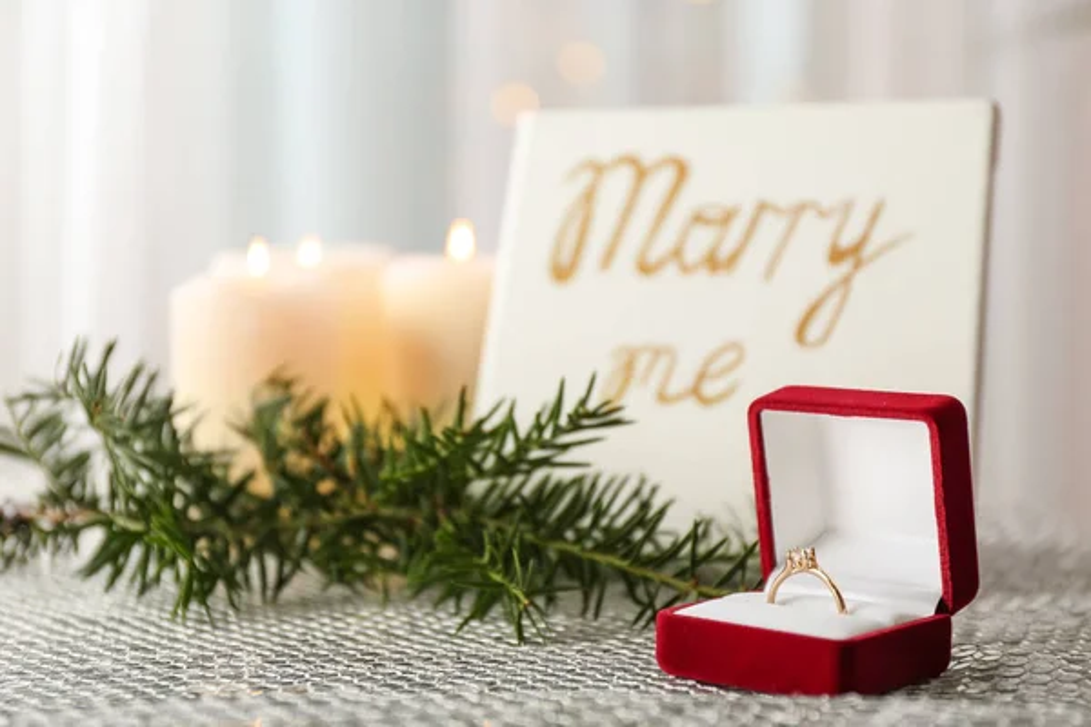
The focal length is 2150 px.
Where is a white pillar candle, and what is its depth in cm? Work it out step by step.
Position in the image: (277, 329)
Edges: (171, 369), (379, 291)
Span in the image = √((379 - 171)² + (369 - 291)²) = 222 px
True span ≈ 7.8 cm
Distance from the camera = focal length × true span / span in the image = 2150 × 7.8 / 222 = 75.5 cm
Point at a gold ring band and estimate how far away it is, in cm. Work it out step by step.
Position in the image: (806, 566)
Edges: (784, 566), (844, 597)
Span in the image = √((844 - 784)² + (597 - 566)²) = 68 px
True span ≈ 1.8 cm
Distance from the camera = focal length × true span / span in the image = 2150 × 1.8 / 68 = 56.9 cm
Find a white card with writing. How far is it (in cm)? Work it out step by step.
Position in the image: (737, 269)
Edges: (490, 324), (984, 215)
Span in the image = √((984 - 490)² + (324 - 215)²) = 506 px
True span ≈ 16.9 cm
Distance from the camera = focal length × true span / span in the image = 2150 × 16.9 / 506 = 71.8 cm
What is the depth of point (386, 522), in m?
0.67
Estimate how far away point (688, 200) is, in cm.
73.4
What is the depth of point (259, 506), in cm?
67.4
